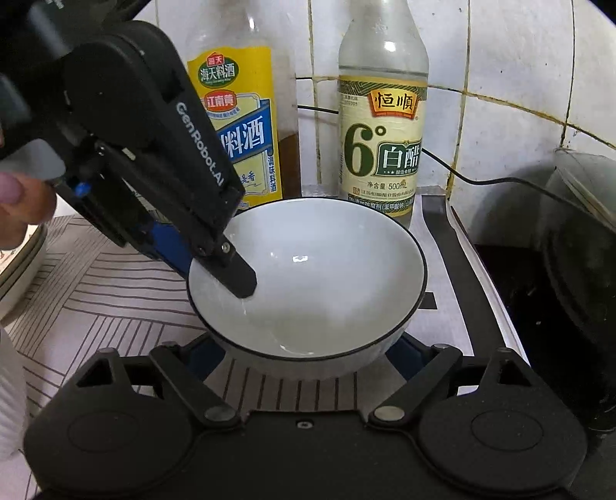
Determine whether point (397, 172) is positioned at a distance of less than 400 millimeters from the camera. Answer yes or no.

Yes.

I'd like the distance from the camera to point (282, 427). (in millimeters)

Around 53 millimeters.

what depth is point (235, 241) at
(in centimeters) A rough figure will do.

It's 17 centimeters away.

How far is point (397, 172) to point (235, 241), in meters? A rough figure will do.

0.12 meters

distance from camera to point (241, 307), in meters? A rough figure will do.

0.14 meters, roughly.

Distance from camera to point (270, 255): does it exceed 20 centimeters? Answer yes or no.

No.

